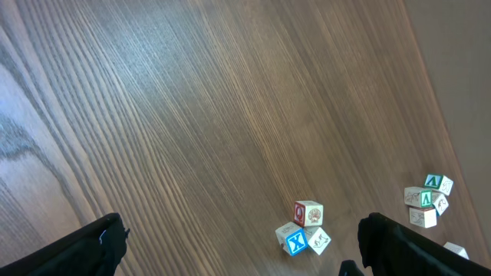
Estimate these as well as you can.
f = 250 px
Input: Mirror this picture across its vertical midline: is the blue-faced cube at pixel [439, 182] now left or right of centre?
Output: Left
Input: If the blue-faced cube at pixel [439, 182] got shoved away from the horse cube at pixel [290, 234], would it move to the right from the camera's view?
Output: Yes
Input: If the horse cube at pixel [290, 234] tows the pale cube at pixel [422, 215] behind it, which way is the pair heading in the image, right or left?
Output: Left
